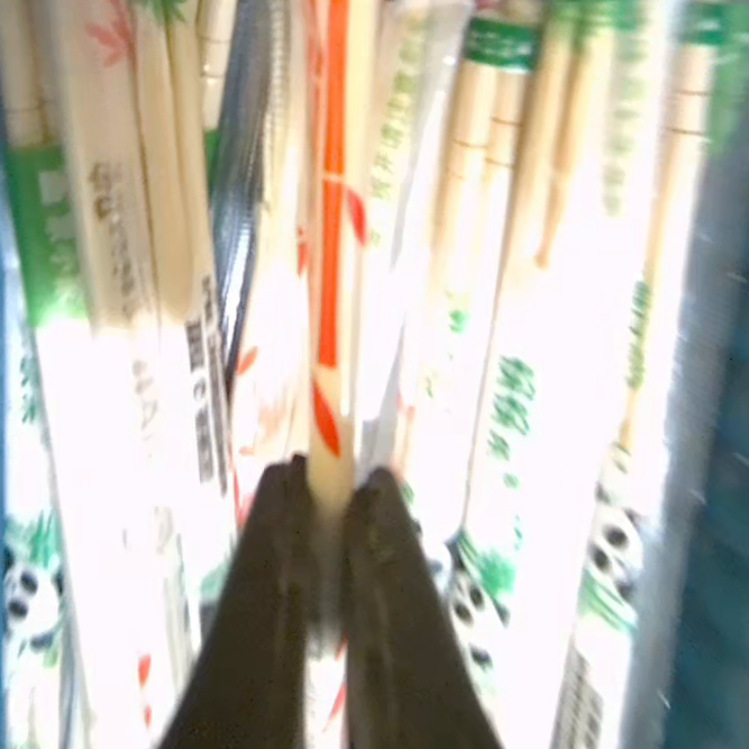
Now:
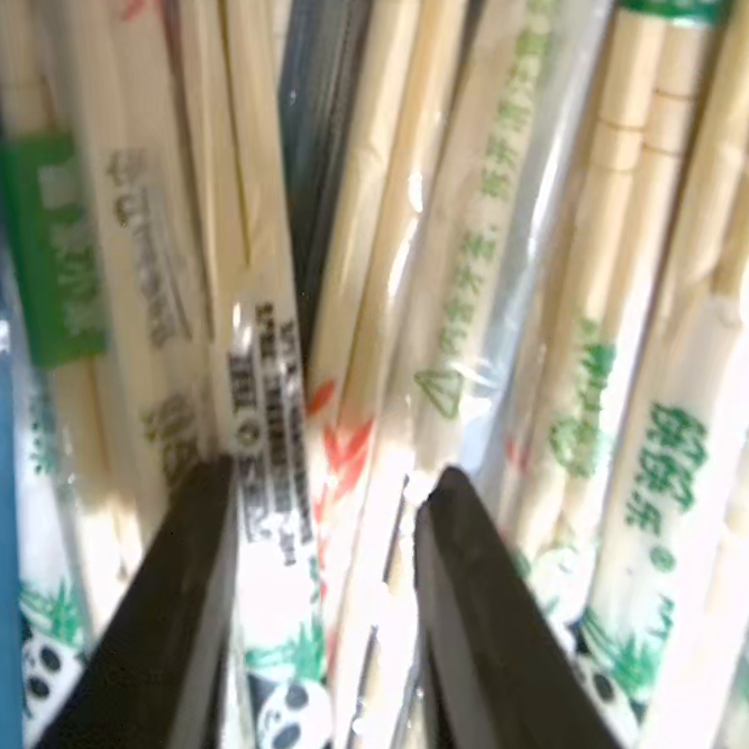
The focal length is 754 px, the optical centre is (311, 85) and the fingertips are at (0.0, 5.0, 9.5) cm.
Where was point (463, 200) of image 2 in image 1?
[356, 200]
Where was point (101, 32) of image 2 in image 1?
[88, 74]
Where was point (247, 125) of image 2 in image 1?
[188, 141]
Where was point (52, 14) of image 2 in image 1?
[49, 58]
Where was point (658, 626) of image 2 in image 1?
[512, 539]
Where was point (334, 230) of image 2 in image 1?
[258, 223]
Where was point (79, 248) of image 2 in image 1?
[66, 235]
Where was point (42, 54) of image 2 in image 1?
[41, 86]
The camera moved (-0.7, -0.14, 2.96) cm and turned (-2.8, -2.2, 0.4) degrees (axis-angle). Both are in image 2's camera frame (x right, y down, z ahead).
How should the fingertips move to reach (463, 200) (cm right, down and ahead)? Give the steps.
In image 1: (356, 200)
Lens distortion: small
Corrected for the turn = (356, 200) rotated by (2.8, 2.2, -0.4) degrees = (385, 162)
Shift in x = 385 - 463 = -78 px
Pixels from centre = 385 - 311 = 74 px
Depth = (focal length * move right - pixels from centre * move ahead) / shift = (754 * (-0.7) - 74 * 2.96) / (-78) = (-527.8 - 219.04) / (-78) = -746.84 / (-78) = 9.6 cm
Right of the camera = (x - centre x) * depth / focal length = (463 - 311) * 9.6 / 754 = 1.9 cm
Down from the camera = (y - centre y) * depth / focal length = (200 - 85) * 9.6 / 754 = 1.5 cm
From the fingertips = (right, down, depth) - fingertips = (1.9, 1.5, 9.6) - (0.0, 5.0, 9.5) = (1.9, -3.5, 0.1) cm
Would closing now pinch that exact spot? no
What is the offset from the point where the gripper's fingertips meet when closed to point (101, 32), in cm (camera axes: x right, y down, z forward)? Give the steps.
In image 1: (88, 74)
Lens distortion: small, but non-square pixels can throw off triangulation
Estimated depth ≈ 7.5 cm
Right of the camera = (x - centre x) * depth / focal length = (101 - 311) * 7.5 / 754 = -2.1 cm
Down from the camera = (y - centre y) * depth / focal length = (32 - 85) * 7.5 / 754 = -0.5 cm
From the fingertips = (right, down, depth) - fingertips = (-2.1, -0.5, 7.5) - (0.0, 5.0, 9.5) = (-2.1, -5.5, -2.0) cm
Would closing now pinch that exact spot? no
